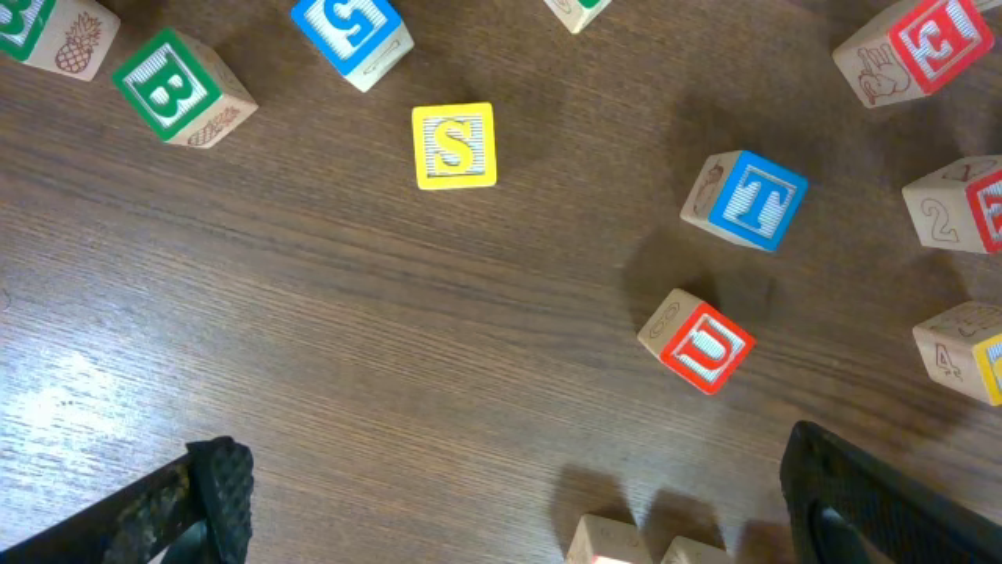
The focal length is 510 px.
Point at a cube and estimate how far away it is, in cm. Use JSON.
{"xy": [746, 196], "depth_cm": 19.5}
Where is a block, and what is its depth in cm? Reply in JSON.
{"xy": [179, 85], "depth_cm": 18.5}
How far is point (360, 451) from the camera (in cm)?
24.5
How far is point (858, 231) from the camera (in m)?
0.229
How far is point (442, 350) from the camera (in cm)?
23.6
